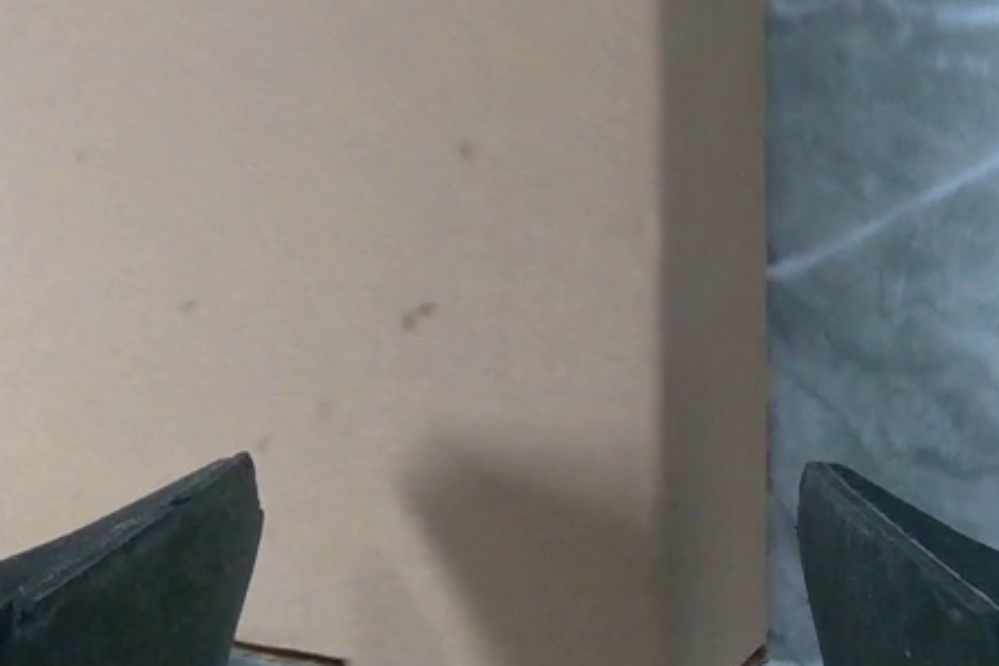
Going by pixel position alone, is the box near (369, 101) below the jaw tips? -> No.
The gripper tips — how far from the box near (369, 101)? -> 0.077 m.
